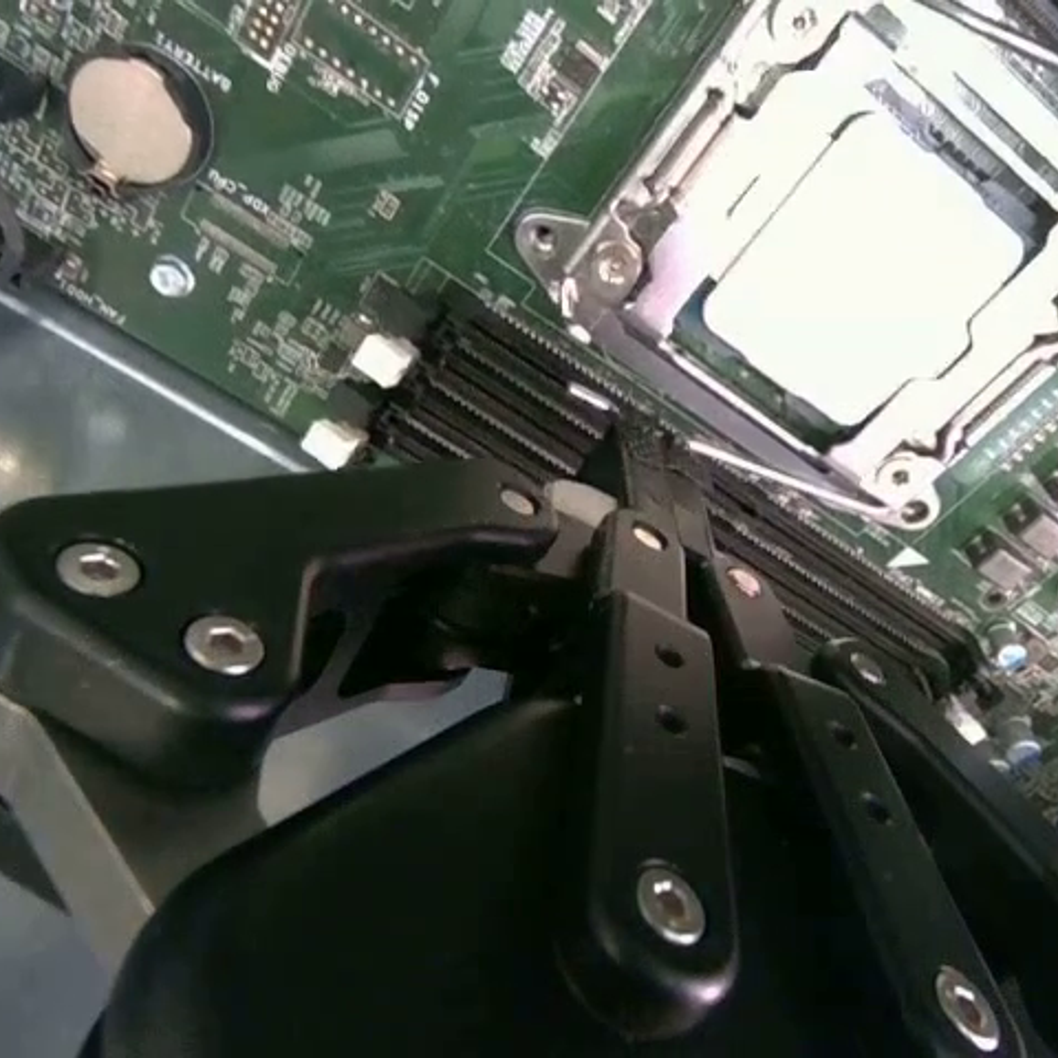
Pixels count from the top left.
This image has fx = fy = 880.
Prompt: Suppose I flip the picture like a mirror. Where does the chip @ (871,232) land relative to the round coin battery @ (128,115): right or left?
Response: left

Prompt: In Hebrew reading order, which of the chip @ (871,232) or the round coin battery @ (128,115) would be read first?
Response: the chip

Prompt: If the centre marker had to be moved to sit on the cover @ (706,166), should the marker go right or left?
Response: right

